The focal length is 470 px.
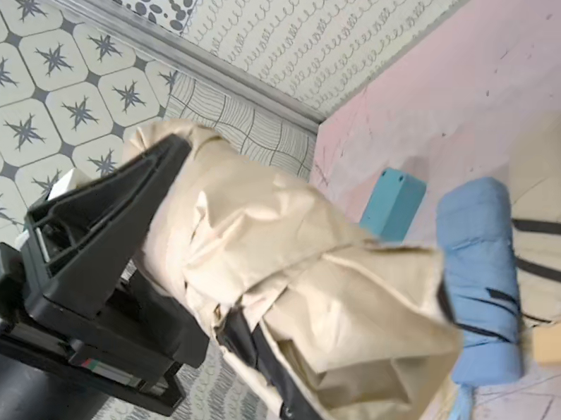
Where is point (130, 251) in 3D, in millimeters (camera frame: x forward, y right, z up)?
(188, -60, -16)

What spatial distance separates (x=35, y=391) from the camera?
189 mm

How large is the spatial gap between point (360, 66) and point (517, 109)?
0.346 m

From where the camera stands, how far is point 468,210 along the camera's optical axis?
40.3 centimetres

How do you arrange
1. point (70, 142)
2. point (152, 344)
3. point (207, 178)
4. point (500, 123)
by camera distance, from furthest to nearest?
1. point (70, 142)
2. point (500, 123)
3. point (152, 344)
4. point (207, 178)

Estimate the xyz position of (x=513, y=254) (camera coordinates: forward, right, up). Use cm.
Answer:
(37.2, 18.0, -3.4)

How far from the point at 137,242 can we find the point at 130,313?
49 millimetres

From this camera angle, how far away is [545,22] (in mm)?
466

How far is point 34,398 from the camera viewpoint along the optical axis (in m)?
0.189

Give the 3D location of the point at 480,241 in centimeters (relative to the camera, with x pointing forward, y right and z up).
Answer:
(38.4, 15.9, -2.5)

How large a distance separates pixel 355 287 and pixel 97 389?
127 millimetres

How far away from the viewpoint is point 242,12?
0.725 metres

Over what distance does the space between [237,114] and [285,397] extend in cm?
74.4

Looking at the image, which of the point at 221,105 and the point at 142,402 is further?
the point at 221,105

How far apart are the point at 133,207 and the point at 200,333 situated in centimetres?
6.7

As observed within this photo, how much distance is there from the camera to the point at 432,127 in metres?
0.557

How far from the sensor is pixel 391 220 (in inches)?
20.49

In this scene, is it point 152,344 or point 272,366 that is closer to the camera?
point 272,366

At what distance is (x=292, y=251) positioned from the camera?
0.147 meters

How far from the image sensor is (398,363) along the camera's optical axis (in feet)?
0.431

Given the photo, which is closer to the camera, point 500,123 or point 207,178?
point 207,178

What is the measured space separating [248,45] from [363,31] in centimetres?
18.0

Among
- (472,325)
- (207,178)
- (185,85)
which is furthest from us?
(185,85)
